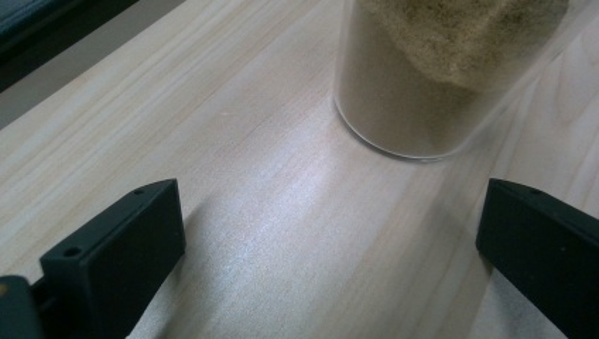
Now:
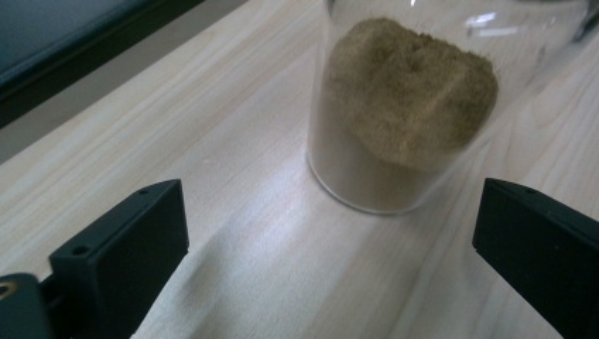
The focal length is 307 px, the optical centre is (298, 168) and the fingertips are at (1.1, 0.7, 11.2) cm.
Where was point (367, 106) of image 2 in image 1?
[409, 25]
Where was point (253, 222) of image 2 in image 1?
[280, 174]
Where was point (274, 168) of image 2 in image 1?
[299, 117]
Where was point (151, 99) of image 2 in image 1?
[162, 53]
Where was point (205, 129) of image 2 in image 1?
[221, 80]
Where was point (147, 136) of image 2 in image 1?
[160, 90]
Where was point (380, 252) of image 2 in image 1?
[420, 203]
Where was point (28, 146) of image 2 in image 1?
[36, 105]
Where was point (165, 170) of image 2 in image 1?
[181, 123]
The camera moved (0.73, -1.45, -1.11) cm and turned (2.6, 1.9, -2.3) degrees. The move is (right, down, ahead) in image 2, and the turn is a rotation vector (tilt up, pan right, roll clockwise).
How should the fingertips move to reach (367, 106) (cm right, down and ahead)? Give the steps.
Same point in image 1: (409, 25)
Lens distortion: small
Corrected for the turn = (409, 25) rotated by (-2.6, -1.9, 2.3) degrees = (401, 47)
Parallax in y = 47 - 106 = -59 px
Pixels from centre = 47 - 168 = -121 px
Depth = (focal length * move down - pixels from centre * move ahead) / parallax = (307 * (-1.45) - (-121) * (-1.11)) / (-59) = (-445.15 - 134.31) / (-59) = -579.46 / (-59) = 9.8 cm
Right of the camera = (x - centre x) * depth / focal length = (367 - 298) * 9.8 / 307 = 2.2 cm
Down from the camera = (y - centre y) * depth / focal length = (106 - 168) * 9.8 / 307 = -2.0 cm
From the fingertips = (right, down, depth) - fingertips = (2.2, -2.0, 9.8) - (1.1, 0.7, 11.2) = (1.1, -2.7, -1.4) cm
Between the fingers? no
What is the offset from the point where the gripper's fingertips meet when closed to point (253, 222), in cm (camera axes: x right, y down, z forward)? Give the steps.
Same point in image 1: (280, 174)
Lens distortion: small
Corrected for the turn = (280, 174) rotated by (-2.6, -1.9, 2.3) degrees = (269, 187)
Parallax in y = 187 - 222 = -35 px
Pixels from centre = 187 - 168 = 19 px
Depth = (focal length * move down - pixels from centre * move ahead) / parallax = (307 * (-1.45) - 19 * (-1.11)) / (-35) = (-445.15 - (-21.09)) / (-35) = -424.06 / (-35) = 12.1 cm
Right of the camera = (x - centre x) * depth / focal length = (253 - 298) * 12.1 / 307 = -1.8 cm
Down from the camera = (y - centre y) * depth / focal length = (222 - 168) * 12.1 / 307 = 2.1 cm
From the fingertips = (right, down, depth) - fingertips = (-1.8, 2.1, 12.1) - (1.1, 0.7, 11.2) = (-2.9, 1.4, 0.9) cm
Between the fingers? maybe
